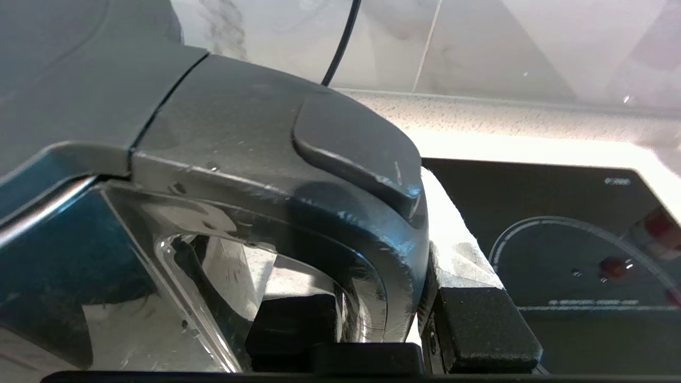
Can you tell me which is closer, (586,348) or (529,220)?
(586,348)

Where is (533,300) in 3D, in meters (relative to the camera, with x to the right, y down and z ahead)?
(0.172, 0.096, 0.309)

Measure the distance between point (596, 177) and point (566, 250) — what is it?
13.9 cm

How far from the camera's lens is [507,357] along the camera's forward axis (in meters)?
0.064

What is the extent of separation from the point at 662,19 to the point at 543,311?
0.354 m

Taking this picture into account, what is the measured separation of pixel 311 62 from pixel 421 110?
149mm

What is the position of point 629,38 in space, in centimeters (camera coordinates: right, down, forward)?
(33.0, -17.9, 39.4)

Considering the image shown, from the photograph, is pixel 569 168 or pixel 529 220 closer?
pixel 529 220

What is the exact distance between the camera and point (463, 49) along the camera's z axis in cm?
39.5

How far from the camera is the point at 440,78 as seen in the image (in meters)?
0.422

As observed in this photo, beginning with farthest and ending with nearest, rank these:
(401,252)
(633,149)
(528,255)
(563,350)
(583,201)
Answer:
(633,149)
(583,201)
(528,255)
(563,350)
(401,252)

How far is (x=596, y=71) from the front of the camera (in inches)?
16.67

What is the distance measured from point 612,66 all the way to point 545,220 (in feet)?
0.727

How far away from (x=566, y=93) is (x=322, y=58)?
0.320 metres

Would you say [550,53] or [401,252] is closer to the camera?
[401,252]

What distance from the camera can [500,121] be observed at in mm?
453

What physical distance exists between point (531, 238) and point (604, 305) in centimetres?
8.3

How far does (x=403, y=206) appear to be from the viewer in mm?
75

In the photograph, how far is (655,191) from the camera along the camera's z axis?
43.2 cm

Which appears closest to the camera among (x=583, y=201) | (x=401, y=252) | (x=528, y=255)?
(x=401, y=252)

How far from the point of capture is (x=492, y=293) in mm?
78

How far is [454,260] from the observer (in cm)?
8.5

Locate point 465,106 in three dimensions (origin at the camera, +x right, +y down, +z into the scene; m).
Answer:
(0.159, -0.113, 0.444)
